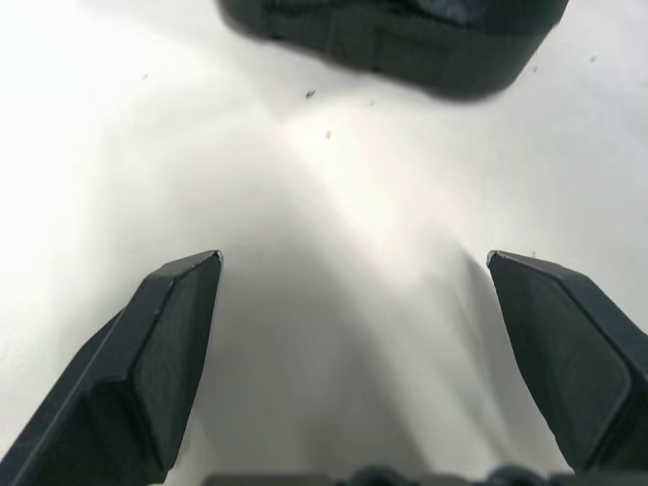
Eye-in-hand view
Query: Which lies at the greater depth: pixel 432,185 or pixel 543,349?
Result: Pixel 432,185.
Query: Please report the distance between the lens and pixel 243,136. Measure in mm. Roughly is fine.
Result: 128 mm.
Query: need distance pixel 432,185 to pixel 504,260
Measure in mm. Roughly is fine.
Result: 39 mm.
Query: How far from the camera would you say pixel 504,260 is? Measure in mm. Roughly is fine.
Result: 91 mm.
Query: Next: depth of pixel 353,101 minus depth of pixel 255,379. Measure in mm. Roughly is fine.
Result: 45 mm.
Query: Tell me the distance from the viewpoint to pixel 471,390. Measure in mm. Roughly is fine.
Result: 96 mm.
